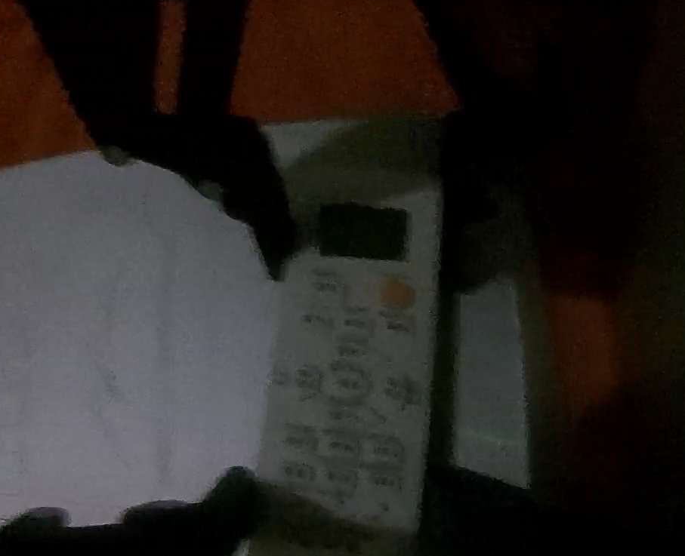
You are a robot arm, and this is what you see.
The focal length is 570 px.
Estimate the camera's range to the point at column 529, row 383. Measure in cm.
16 centimeters
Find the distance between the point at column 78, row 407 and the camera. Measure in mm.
167 millimeters
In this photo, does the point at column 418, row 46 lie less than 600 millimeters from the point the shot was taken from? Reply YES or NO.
YES
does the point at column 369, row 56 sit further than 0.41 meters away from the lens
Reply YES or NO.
NO
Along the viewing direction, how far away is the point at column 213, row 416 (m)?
0.16 meters
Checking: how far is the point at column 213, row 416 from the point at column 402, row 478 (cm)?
6 centimeters
